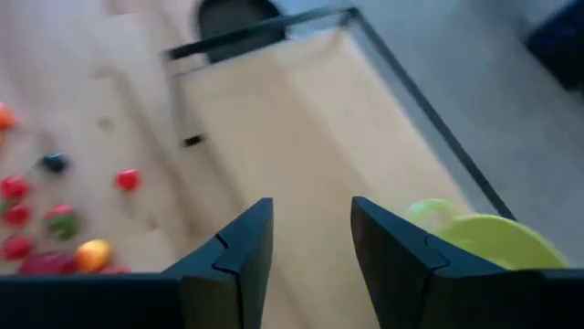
**Question:** From the camera's point of view, which is nearer: the spot at [390, 30] or the lime-green bowl seen at [497, 246]? Reply in plain English.
**Answer:** It looks like the lime-green bowl seen at [497, 246] is nearer.

**Question:** Which is more close to camera, the spot at [539, 222] or the spot at [36, 87]? Reply in plain English.
**Answer:** The closer one is the spot at [36, 87].

**Question:** I want to know how far the spot at [299, 111] is from the camera. Reply in plain English.
**Answer:** I'd say 285 mm.

**Question:** Q: distance between the lime-green bowl seen at [497, 246] and the spot at [299, 111]? Reply in plain English.
**Answer:** They're about 197 mm apart.

**Question:** Please estimate how far the spot at [390, 30] lies from the spot at [539, 222]. Reply in plain English.
**Answer:** 1379 mm

**Question:** I'd like the distance from the camera to the spot at [499, 146]. Reply in plain English.
**Answer:** Maybe 1721 mm.

